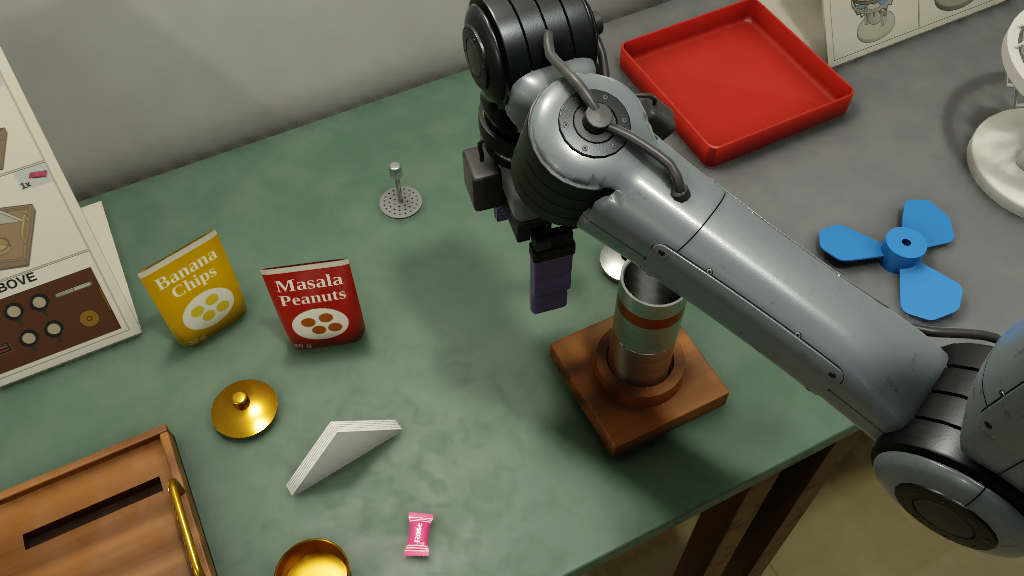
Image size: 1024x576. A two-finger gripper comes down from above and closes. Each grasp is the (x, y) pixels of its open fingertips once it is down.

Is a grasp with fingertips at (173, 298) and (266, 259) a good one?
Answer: No

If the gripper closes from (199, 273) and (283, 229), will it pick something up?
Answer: No

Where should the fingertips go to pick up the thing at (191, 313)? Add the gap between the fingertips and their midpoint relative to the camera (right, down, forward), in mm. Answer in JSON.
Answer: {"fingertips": [[145, 299], [231, 250]], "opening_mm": 86, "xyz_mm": [-292, -13, 800]}

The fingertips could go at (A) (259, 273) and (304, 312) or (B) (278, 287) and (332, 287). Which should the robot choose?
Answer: A

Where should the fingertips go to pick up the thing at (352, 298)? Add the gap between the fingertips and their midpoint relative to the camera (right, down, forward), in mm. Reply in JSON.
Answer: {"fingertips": [[260, 295], [361, 277]], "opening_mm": 90, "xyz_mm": [-180, -1, 791]}

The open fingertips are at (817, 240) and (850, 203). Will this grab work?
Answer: No

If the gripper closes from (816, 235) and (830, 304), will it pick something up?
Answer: No

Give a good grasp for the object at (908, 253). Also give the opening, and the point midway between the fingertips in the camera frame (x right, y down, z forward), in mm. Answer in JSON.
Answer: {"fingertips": [[883, 230], [893, 297]], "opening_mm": 87, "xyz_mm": [383, -25, 899]}

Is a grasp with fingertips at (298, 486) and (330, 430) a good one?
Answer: No

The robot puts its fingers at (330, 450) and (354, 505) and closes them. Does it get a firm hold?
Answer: No

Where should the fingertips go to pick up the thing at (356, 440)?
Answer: [[324, 489], [353, 402]]

